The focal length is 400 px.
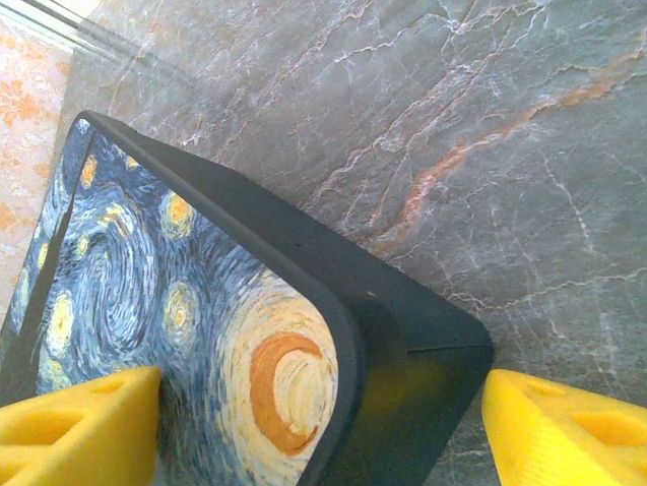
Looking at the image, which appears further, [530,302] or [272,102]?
[272,102]

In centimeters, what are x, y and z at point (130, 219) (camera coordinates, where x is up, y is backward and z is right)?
(0.7, -11.4, -5.5)

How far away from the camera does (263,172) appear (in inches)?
7.91

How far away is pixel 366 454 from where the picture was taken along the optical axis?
0.218ft

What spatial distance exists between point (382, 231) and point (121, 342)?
93 mm

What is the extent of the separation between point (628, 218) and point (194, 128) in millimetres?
232

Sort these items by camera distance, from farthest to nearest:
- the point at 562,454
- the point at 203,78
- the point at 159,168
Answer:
1. the point at 203,78
2. the point at 159,168
3. the point at 562,454

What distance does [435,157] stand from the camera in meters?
0.141

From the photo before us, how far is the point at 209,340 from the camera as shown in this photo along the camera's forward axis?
0.083 meters

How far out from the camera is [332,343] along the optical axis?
6.2cm

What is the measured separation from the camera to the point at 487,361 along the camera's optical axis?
11.2cm

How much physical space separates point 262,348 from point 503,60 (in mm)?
123

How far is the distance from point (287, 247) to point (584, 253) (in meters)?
0.082

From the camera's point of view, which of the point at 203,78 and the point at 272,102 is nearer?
the point at 272,102

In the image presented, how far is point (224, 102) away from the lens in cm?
23.6

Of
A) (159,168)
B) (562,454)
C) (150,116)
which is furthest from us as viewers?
(150,116)

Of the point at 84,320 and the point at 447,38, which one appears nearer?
the point at 84,320

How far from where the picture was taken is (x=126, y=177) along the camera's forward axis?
0.396 ft

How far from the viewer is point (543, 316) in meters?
0.111

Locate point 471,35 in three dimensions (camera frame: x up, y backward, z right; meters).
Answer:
(0.074, -0.140, 0.053)

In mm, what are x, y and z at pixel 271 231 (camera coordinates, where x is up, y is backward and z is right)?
(3, -94, -12)

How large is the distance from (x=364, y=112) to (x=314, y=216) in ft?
0.159
